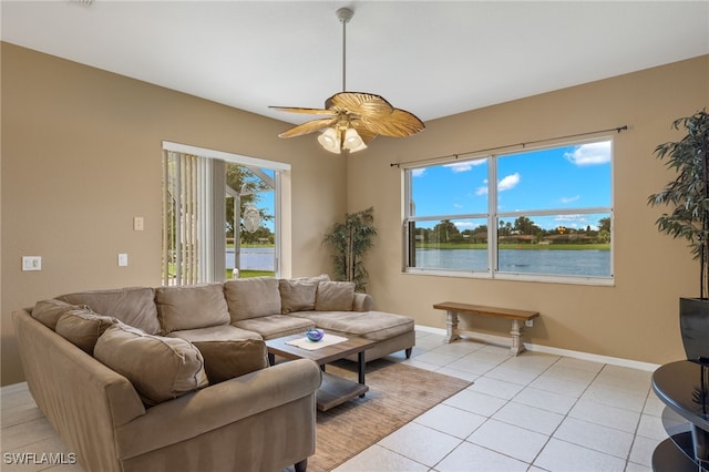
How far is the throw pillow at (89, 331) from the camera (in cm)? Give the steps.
Endpoints: (55, 330), (120, 321)
Actual size ≈ 34.6 cm
Apparent size = √((120 − 55)² + (330 − 321)²) = 66 px
Focal length ≈ 380 px
Distance from the camera = focal length × actual size / apparent size = 380 × 34.6 / 66 = 199.2 cm
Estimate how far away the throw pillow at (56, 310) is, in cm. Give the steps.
Endpoints: (31, 314), (87, 308)
Actual size ≈ 36.2 cm
Apparent size = √((87 − 31)² + (314 − 308)²) = 56 px
Distance from the camera = focal length × actual size / apparent size = 380 × 36.2 / 56 = 245.6 cm
